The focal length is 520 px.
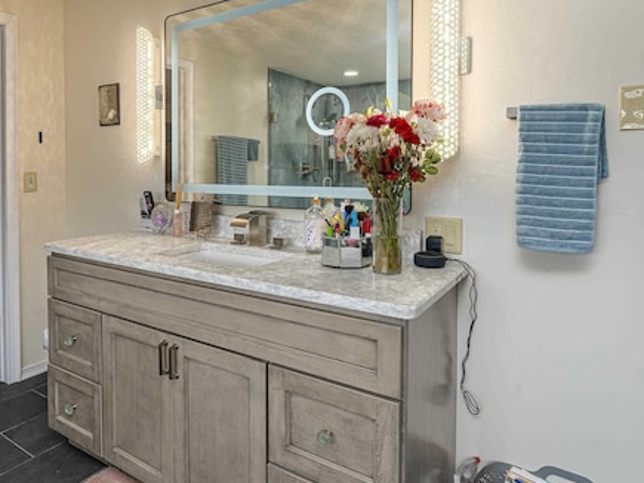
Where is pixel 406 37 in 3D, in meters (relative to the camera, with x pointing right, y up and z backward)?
(0.28, 0.70, -1.85)

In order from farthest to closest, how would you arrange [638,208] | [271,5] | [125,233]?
[125,233] > [271,5] > [638,208]

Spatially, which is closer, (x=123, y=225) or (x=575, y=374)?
(x=575, y=374)

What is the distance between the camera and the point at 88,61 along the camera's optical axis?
2846mm

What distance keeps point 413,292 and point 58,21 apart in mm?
2765

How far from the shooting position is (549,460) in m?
1.69

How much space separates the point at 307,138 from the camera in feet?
6.74

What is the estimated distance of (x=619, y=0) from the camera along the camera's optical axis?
158 cm

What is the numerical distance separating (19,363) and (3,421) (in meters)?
0.54

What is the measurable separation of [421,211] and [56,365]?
1.63 metres

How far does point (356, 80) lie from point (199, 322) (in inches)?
40.9

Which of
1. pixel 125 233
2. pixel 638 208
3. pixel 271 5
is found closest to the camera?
pixel 638 208

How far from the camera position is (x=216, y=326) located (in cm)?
159

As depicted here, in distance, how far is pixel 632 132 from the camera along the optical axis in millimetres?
1568

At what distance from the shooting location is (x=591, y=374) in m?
1.63

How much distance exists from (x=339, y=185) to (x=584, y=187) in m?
0.81

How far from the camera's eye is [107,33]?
9.02ft

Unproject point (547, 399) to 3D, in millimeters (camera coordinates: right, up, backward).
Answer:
(696, -495, -1692)

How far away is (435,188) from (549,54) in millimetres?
514

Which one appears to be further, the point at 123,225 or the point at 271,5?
the point at 123,225

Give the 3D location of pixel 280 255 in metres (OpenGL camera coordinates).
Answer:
(-0.17, -0.06, -2.05)

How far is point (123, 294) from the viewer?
183cm

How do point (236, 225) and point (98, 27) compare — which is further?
point (98, 27)
